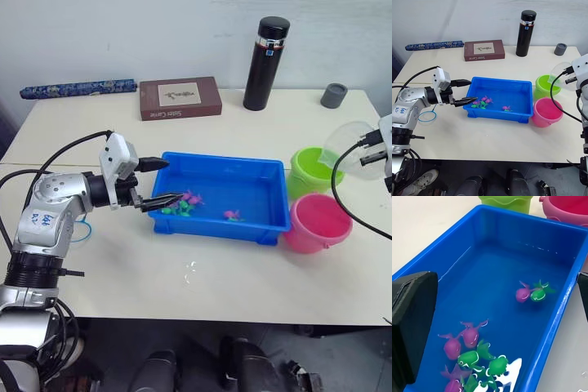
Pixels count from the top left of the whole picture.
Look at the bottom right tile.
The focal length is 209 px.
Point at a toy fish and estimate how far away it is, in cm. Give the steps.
Location: (469, 358)
Opposite edges: (470, 368), (486, 342)
Apparent size = √((486 − 470)² + (368 − 342)²) = 31 px
Physical size ≈ 3.5 cm
Depth = focal length × physical size ÷ apparent size = 209 × 3.5 ÷ 31 = 23.6 cm
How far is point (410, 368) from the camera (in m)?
0.07
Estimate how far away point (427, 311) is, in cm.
8.2
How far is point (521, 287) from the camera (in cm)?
30.6
